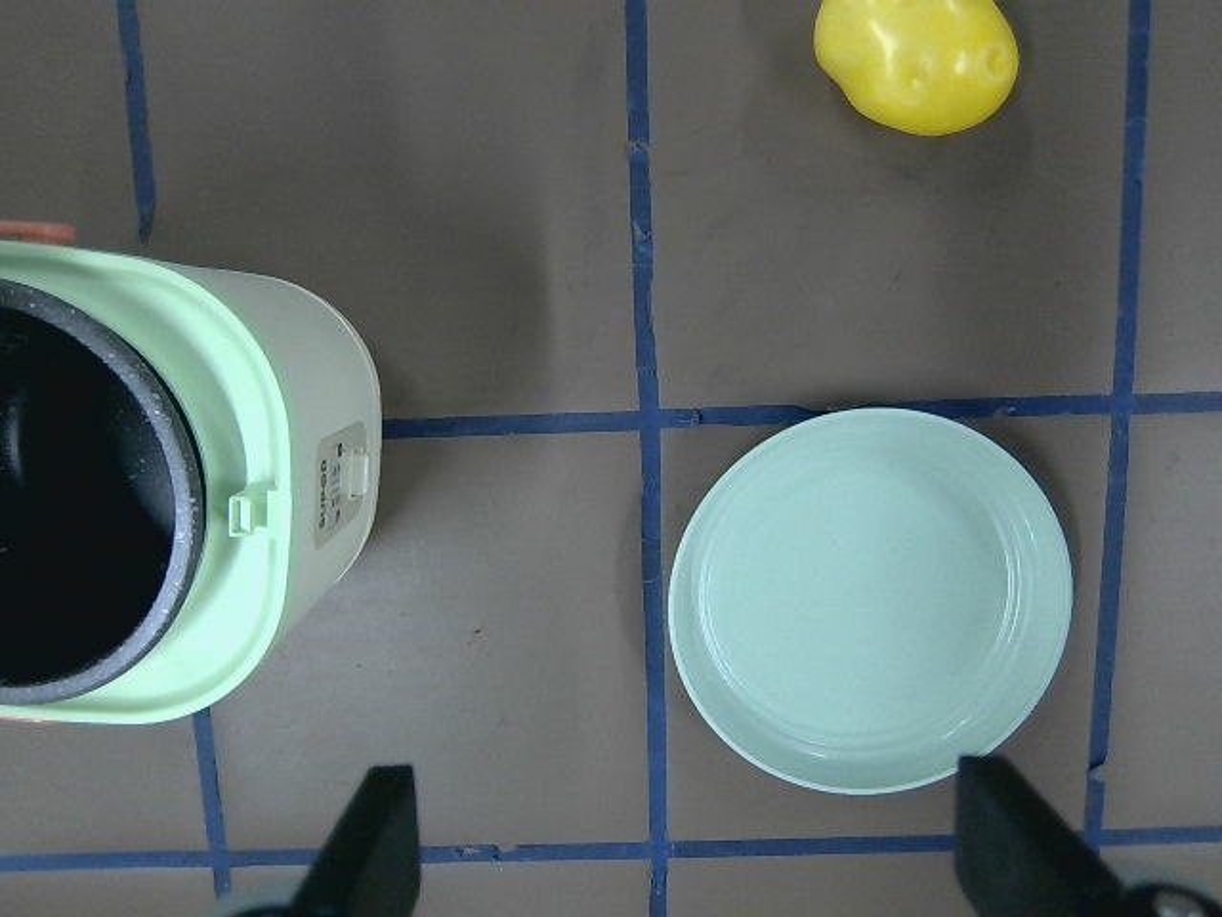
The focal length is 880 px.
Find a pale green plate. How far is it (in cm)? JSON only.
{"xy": [869, 598], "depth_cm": 45.8}
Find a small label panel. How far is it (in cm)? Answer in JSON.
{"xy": [340, 488], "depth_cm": 35.5}
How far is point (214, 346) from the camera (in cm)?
27.2
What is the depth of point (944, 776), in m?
0.46
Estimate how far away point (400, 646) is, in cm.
47.3
